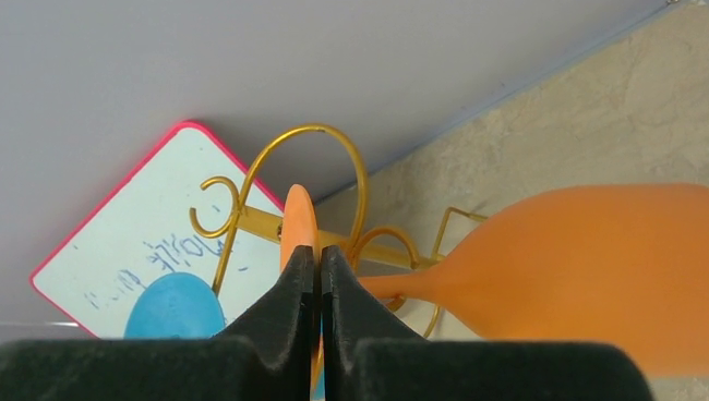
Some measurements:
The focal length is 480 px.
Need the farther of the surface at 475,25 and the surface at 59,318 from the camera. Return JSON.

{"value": "surface at 59,318"}

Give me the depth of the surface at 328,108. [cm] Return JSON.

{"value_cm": 48.2}

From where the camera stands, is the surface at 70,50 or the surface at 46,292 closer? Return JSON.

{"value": "surface at 70,50"}

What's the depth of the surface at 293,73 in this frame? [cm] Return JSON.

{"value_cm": 42.1}

